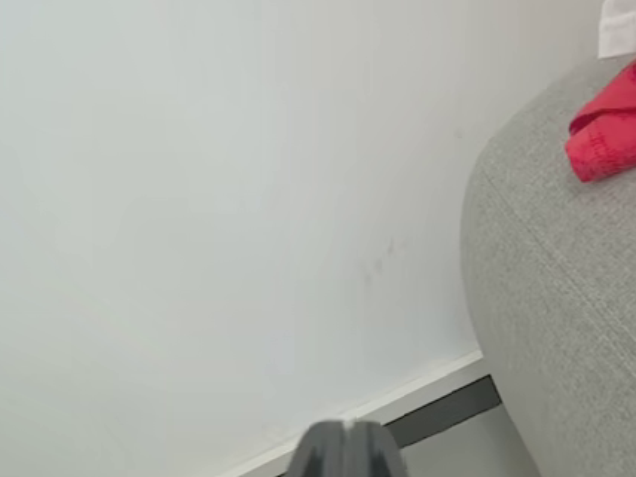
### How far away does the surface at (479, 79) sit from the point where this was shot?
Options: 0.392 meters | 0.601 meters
0.601 meters

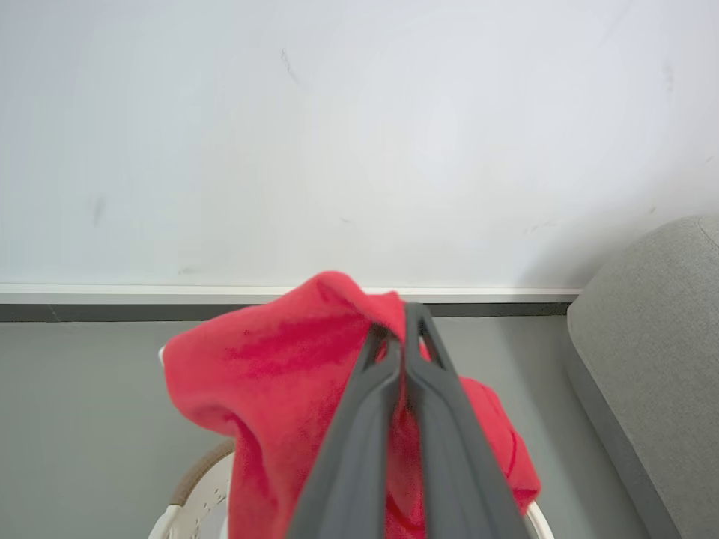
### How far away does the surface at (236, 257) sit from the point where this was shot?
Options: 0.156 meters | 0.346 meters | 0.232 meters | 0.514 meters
0.514 meters

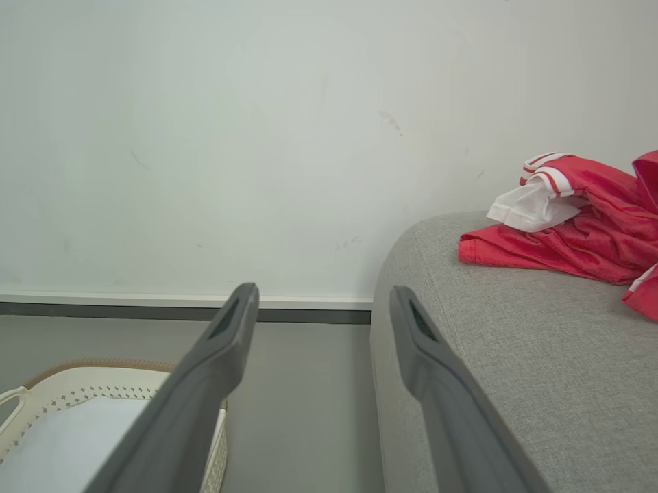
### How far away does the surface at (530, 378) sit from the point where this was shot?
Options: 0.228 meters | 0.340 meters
0.228 meters

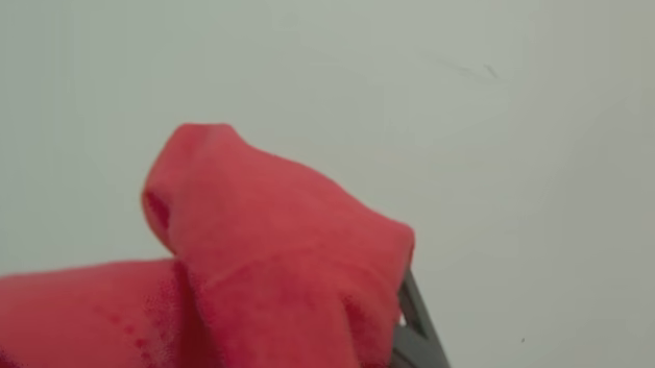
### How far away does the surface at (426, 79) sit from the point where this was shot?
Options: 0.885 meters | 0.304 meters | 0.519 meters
0.519 meters

